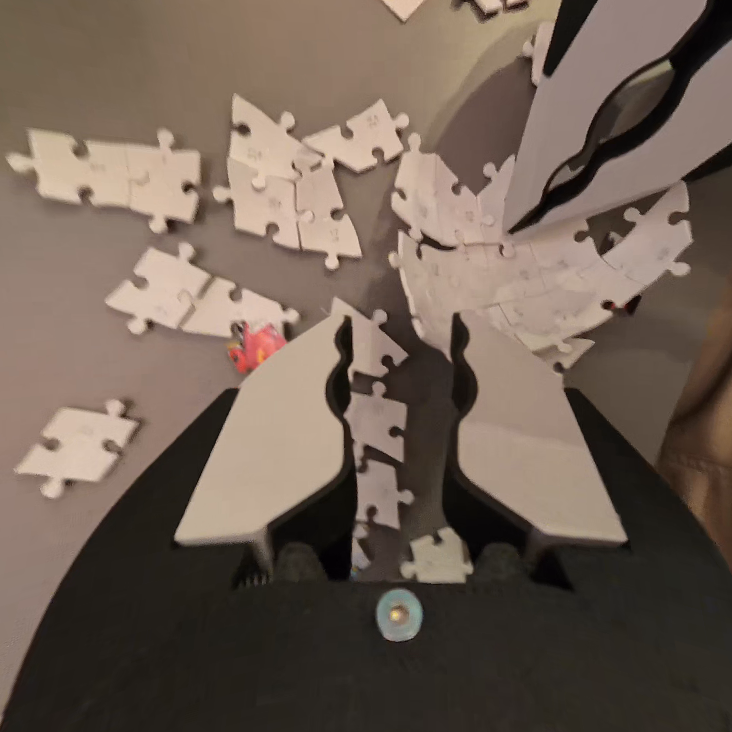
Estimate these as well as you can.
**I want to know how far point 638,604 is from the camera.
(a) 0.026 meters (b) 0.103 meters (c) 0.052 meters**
(c) 0.052 meters

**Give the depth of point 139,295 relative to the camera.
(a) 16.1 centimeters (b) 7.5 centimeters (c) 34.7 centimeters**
(a) 16.1 centimeters

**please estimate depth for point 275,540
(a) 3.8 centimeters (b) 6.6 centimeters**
(b) 6.6 centimeters

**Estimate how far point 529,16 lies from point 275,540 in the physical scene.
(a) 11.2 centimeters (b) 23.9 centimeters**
(b) 23.9 centimeters

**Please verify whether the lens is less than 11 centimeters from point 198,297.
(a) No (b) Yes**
(a) No

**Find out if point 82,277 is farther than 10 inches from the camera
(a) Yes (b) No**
(b) No

